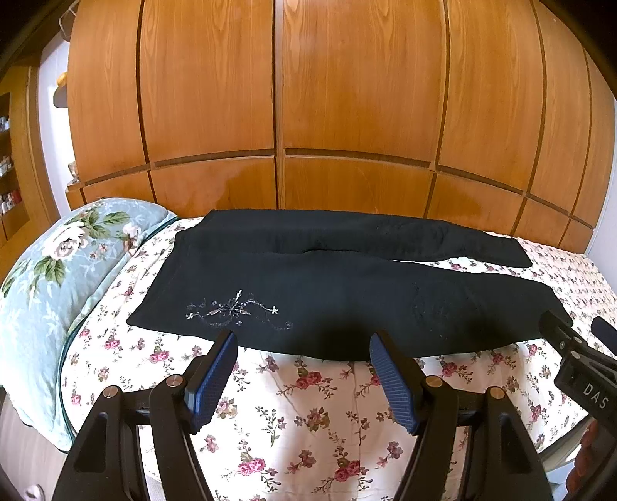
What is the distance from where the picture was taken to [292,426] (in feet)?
0.681

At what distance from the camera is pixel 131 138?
1.547 ft

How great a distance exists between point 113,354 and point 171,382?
303mm

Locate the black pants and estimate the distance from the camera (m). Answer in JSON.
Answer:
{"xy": [332, 293], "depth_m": 0.354}

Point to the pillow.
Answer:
[58, 278]

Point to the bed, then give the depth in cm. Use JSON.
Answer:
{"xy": [316, 416], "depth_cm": 21.6}

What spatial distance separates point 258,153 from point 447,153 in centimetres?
48.0

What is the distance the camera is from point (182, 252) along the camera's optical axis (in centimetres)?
43.2

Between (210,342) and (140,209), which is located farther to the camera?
(140,209)

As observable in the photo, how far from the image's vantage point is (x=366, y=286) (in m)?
0.364

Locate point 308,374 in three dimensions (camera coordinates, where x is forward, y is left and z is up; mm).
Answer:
(258, -6, -125)

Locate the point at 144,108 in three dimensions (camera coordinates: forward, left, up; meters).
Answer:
(0.421, 0.428, 0.430)

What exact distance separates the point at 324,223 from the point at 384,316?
248 millimetres

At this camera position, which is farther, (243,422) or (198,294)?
(198,294)

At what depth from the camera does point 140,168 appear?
1.758 feet

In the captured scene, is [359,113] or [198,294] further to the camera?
[359,113]

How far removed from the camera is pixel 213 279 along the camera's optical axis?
371mm

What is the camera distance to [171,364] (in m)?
0.253

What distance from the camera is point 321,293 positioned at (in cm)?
35.2

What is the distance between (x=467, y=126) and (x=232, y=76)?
58.2 cm
